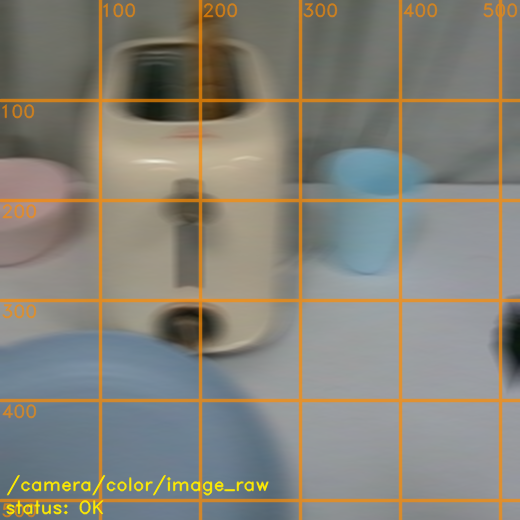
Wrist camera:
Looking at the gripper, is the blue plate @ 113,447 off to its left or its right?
Left.
